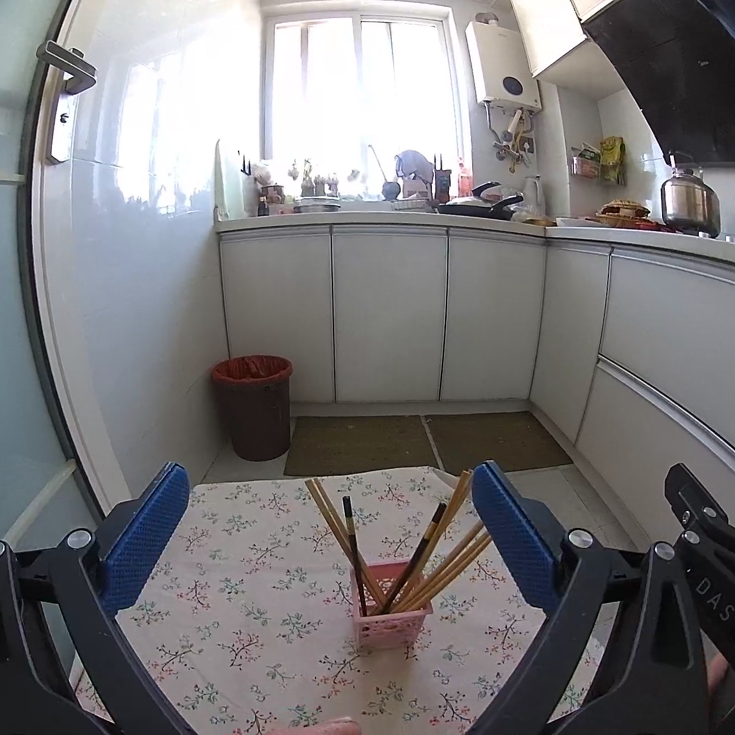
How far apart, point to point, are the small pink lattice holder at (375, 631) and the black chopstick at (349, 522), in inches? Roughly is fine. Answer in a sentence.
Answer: The actual distance between the small pink lattice holder at (375, 631) and the black chopstick at (349, 522) is close to 5 inches.
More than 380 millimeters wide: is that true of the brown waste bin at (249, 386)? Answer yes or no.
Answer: no
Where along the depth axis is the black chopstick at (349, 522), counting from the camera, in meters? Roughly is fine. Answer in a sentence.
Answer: From the lens, the black chopstick at (349, 522) is about 0.32 meters away.
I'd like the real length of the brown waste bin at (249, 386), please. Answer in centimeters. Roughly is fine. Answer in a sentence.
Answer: The longest visible dimension of the brown waste bin at (249, 386) is 37 centimeters.
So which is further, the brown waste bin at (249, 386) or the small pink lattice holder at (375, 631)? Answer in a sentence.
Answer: Comparing the small pink lattice holder at (375, 631) and the brown waste bin at (249, 386), the more distant object is the brown waste bin.
